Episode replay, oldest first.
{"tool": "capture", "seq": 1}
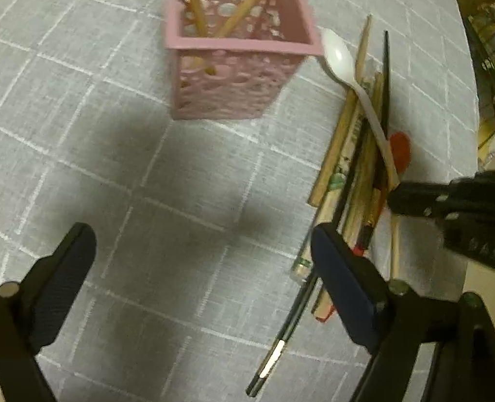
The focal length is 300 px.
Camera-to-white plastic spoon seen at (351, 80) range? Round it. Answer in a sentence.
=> Measured from the camera, the white plastic spoon seen at (351, 80) is 0.24 m away.
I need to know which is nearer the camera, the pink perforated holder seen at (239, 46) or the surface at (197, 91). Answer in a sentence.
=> Looking at the pink perforated holder seen at (239, 46) and the surface at (197, 91), the camera sits closer to the pink perforated holder seen at (239, 46).
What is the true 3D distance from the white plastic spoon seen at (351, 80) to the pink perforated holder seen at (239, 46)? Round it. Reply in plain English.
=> Straight-line distance, the white plastic spoon seen at (351, 80) to the pink perforated holder seen at (239, 46): 0.16 m.
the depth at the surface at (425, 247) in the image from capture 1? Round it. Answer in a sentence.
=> The distance from the camera to the surface at (425, 247) in the image from capture 1 is 0.26 m.
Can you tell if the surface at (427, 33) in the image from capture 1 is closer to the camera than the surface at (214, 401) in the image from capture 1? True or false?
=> false
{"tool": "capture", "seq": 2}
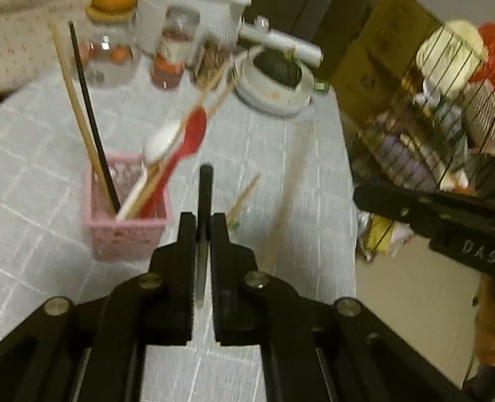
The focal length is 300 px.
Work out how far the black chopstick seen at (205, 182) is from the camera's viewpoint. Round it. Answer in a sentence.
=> The camera sees the black chopstick seen at (205, 182) at a depth of 0.13 m.
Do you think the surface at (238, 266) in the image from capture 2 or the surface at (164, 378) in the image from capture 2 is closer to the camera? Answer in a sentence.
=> Of the surface at (238, 266) in the image from capture 2 and the surface at (164, 378) in the image from capture 2, nearest the camera position is the surface at (238, 266) in the image from capture 2.
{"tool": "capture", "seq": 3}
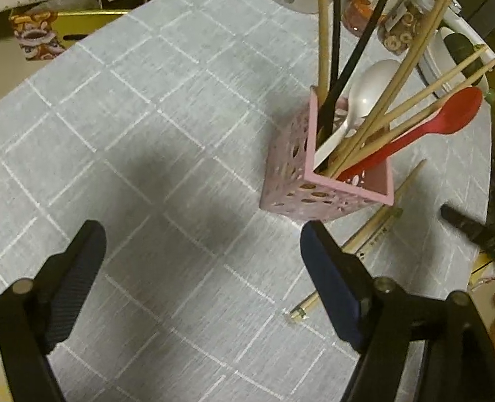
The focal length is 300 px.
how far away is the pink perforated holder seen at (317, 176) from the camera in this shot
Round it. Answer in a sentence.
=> The distance from the camera to the pink perforated holder seen at (317, 176) is 0.19 m.
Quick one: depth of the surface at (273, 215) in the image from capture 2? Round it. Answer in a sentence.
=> In camera coordinates, the surface at (273, 215) in the image from capture 2 has a depth of 0.44 m.
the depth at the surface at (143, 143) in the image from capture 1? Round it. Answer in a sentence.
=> The surface at (143, 143) in the image from capture 1 sits 0.20 m from the camera.
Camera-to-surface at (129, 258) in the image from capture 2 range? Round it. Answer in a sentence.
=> The distance from the camera to the surface at (129, 258) in the image from capture 2 is 0.31 m.
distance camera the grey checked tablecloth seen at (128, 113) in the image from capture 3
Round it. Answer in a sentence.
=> Looking through the camera, the grey checked tablecloth seen at (128, 113) in the image from capture 3 is about 0.25 m away.
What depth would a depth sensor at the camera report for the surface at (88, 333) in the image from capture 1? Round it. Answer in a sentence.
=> The surface at (88, 333) in the image from capture 1 sits 0.17 m from the camera.
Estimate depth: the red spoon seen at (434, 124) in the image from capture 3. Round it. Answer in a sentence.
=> The red spoon seen at (434, 124) in the image from capture 3 is at a depth of 0.17 m.
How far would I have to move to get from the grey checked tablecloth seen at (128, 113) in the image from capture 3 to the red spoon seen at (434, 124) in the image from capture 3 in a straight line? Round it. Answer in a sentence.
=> The direct distance between the grey checked tablecloth seen at (128, 113) in the image from capture 3 and the red spoon seen at (434, 124) in the image from capture 3 works out to 0.26 m.
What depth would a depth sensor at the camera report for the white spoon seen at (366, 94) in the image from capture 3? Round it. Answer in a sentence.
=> The range from the camera to the white spoon seen at (366, 94) in the image from capture 3 is 0.20 m.
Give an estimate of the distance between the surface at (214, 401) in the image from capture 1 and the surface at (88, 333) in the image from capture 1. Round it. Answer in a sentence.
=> The segment joining the surface at (214, 401) in the image from capture 1 and the surface at (88, 333) in the image from capture 1 has a length of 0.10 m.
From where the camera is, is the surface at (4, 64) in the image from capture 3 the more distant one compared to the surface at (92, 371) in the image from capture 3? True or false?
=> true
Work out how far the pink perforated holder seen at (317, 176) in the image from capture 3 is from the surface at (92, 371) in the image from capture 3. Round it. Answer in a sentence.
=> The 3D distance between the pink perforated holder seen at (317, 176) in the image from capture 3 and the surface at (92, 371) in the image from capture 3 comes to 0.23 m.
